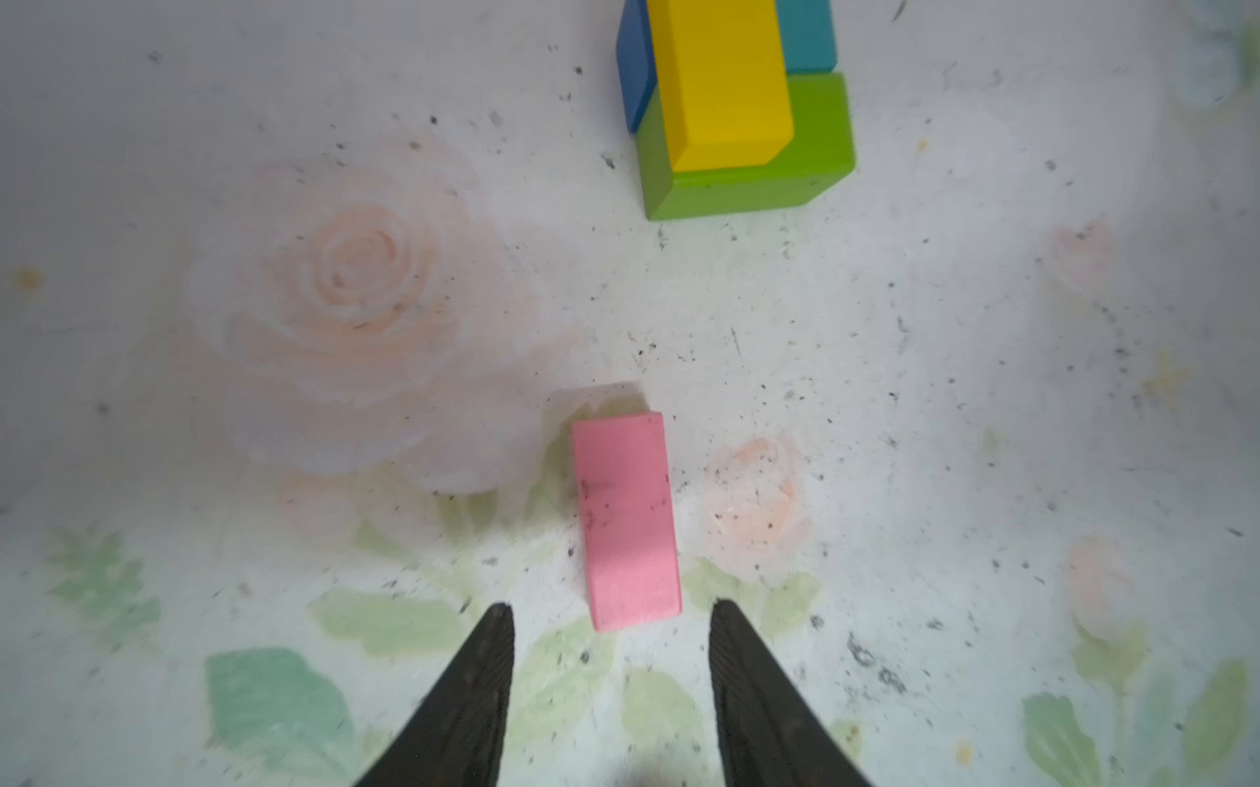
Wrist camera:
[request] The pink block — how wide is it in reality? Answer in centimetres. Reply in plain English.
[reply] Looks like 2.8 cm.
[request] How far from the camera would you say the pink block is? Answer in centimetres. Reply in plain English.
[reply] I'd say 13.8 cm.
